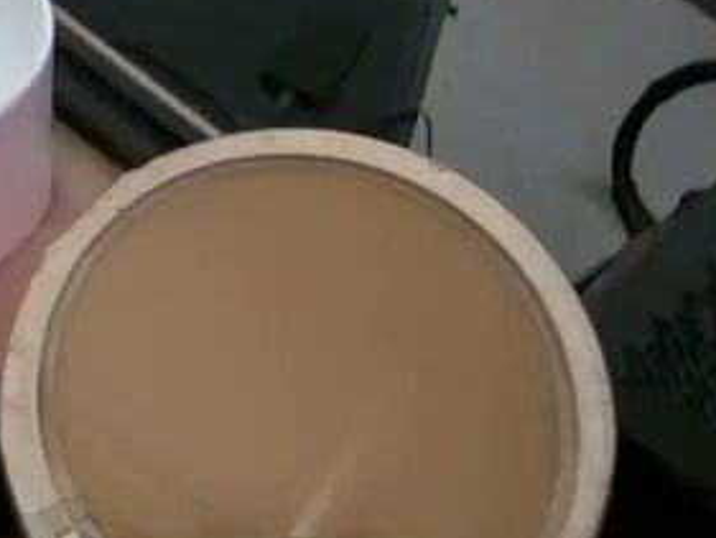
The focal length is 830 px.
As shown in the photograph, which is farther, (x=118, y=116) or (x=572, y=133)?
(x=572, y=133)

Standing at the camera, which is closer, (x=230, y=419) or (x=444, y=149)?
(x=230, y=419)

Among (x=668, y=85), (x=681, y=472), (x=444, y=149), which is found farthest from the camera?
(x=444, y=149)

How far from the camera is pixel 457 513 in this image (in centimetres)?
8.3

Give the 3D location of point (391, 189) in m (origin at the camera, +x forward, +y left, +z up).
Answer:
(0.093, -0.003, 0.009)

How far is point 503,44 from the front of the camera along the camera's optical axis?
4.537ft

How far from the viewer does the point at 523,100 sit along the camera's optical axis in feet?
4.438

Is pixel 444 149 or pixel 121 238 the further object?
pixel 444 149

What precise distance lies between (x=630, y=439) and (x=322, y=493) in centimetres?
3.0

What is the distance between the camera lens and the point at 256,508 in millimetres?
83

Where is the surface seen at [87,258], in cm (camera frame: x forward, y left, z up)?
(8.1, 2.8, 0.1)

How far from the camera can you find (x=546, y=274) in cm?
8.9

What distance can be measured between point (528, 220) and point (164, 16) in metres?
0.734

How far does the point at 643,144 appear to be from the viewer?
133.1 centimetres

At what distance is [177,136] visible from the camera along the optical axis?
0.241 m

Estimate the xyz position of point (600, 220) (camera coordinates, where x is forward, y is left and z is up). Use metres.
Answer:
(1.305, -0.347, 0.073)

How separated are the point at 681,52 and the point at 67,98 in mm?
1390

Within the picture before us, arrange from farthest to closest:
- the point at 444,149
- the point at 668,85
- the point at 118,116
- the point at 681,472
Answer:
the point at 444,149
the point at 668,85
the point at 118,116
the point at 681,472

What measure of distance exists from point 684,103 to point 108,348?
1.404m

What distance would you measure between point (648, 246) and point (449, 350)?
21.84 inches

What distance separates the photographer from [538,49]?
54.96 inches

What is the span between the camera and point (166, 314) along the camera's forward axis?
0.085 m
